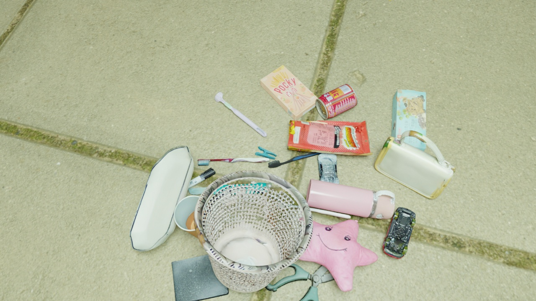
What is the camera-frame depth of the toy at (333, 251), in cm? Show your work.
Opposite edges: (313, 221), (370, 264)
Real span across the line of sight ≈ 16.0 cm
Span in pixels = √((370 − 313)² + (264 − 221)²) = 71 px
Focal length ≈ 380 px
Distance from the camera = focal length × real span / span in pixels = 380 × 16.0 / 71 = 85.6 cm
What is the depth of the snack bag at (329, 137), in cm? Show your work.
Opposite edges: (288, 137), (368, 138)
Real span across the line of sight ≈ 20.3 cm
Span in pixels = √((368 − 288)² + (138 − 137)²) = 80 px
Distance from the camera = focal length × real span / span in pixels = 380 × 20.3 / 80 = 96.4 cm
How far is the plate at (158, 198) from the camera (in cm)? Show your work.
Opposite edges: (180, 146), (145, 251)
Real span across the line of sight ≈ 26.1 cm
Span in pixels = √((180 − 145)² + (251 − 146)²) = 111 px
Distance from the camera = focal length × real span / span in pixels = 380 × 26.1 / 111 = 89.4 cm
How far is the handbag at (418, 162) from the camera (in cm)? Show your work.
Opposite edges: (383, 144), (450, 179)
Real span across the line of sight ≈ 17.4 cm
Span in pixels = √((450 − 383)² + (179 − 144)²) = 76 px
Distance from the camera = focal length × real span / span in pixels = 380 × 17.4 / 76 = 87.0 cm
